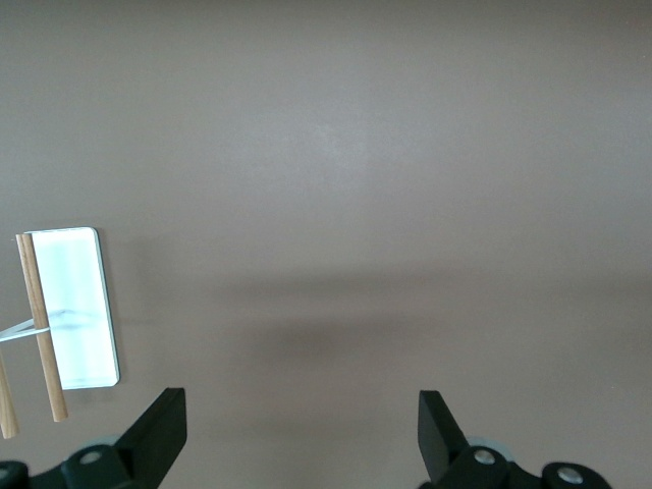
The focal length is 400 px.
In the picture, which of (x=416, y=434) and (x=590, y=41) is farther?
(x=416, y=434)

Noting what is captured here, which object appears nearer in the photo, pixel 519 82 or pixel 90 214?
pixel 519 82

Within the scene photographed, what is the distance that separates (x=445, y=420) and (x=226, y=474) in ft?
2.005

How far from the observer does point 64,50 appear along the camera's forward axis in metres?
0.523

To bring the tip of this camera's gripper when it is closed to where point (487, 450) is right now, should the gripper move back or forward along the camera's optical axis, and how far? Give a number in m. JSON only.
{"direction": "back", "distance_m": 0.058}

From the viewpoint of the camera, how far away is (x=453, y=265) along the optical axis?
0.562 metres

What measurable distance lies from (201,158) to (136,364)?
1.060 feet

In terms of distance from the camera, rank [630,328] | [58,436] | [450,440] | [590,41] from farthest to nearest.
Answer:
[58,436] → [630,328] → [590,41] → [450,440]

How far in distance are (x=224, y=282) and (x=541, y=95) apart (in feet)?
1.662

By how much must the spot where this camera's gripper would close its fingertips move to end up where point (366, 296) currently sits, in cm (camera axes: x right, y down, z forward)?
(6.4, 0.7, 40.7)

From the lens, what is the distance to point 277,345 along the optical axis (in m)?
0.584

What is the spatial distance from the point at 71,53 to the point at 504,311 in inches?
27.44

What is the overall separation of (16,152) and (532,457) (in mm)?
882

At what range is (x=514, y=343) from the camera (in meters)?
0.579

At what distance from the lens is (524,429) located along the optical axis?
60.1cm

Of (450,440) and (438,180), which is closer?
(450,440)

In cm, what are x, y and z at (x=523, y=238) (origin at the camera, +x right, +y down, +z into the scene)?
(27.4, -1.4, 55.5)

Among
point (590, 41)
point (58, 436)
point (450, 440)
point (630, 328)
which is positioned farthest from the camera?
point (58, 436)

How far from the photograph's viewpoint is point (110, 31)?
518 millimetres

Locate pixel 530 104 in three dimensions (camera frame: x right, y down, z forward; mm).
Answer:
(270, -194, 527)

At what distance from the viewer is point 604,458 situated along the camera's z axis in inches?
23.89

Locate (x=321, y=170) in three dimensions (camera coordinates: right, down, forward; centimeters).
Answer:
(-1.1, -10.8, 54.4)

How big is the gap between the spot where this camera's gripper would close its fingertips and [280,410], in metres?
0.477

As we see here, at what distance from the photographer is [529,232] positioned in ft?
1.818

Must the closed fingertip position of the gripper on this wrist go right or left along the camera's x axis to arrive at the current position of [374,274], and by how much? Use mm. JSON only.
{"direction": "right", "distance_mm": 75}

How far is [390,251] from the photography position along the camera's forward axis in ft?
1.838

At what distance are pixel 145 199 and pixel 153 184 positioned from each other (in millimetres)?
24
